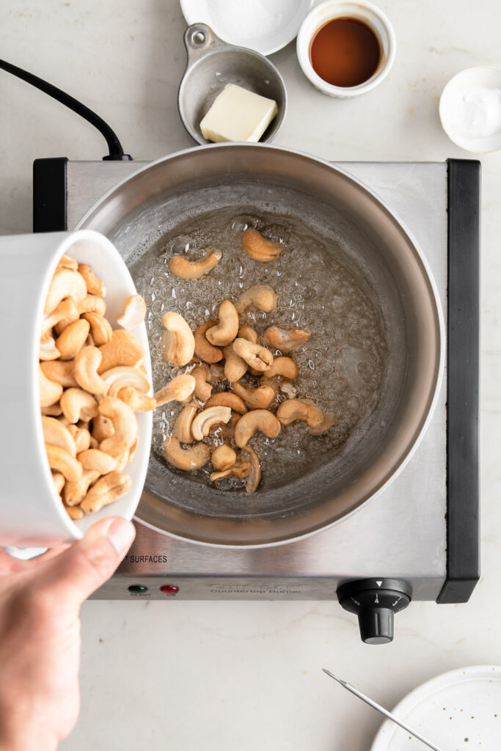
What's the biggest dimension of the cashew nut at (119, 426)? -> 2.8 centimeters, roughly.
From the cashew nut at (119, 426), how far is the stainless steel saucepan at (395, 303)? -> Estimated: 20.2 centimeters.
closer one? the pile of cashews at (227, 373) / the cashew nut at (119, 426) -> That's the cashew nut.
